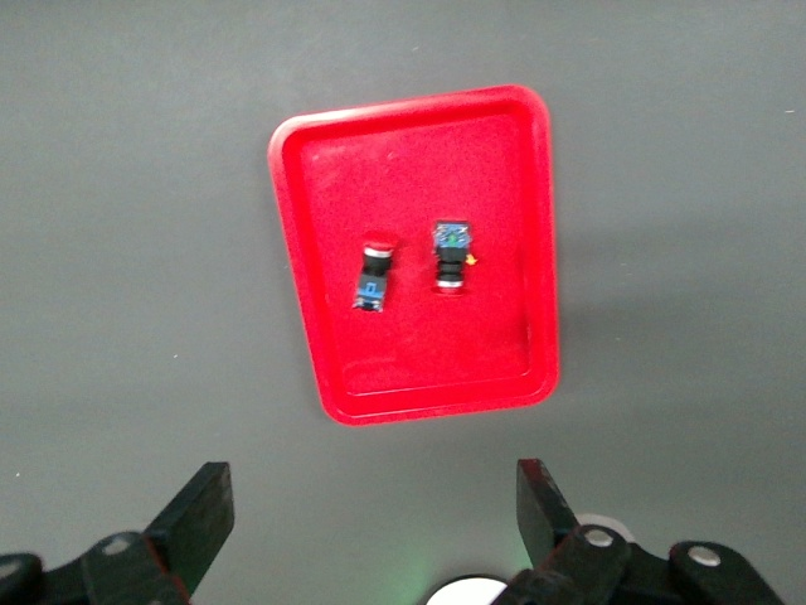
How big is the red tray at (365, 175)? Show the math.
Physical size ≈ 33.6 cm
Edges: (403, 101), (446, 414)
Apparent size = sqrt((446 - 403)^2 + (414 - 101)^2) = 316 px
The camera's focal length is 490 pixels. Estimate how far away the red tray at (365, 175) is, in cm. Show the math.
Distance = focal length * physical size / apparent size = 490 * 33.6 / 316 = 52.1 cm
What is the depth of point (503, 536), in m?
0.639
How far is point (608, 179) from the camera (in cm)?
49.4
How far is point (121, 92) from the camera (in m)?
0.469
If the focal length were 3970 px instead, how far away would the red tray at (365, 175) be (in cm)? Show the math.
Distance = focal length * physical size / apparent size = 3970 * 33.6 / 316 = 422.1 cm
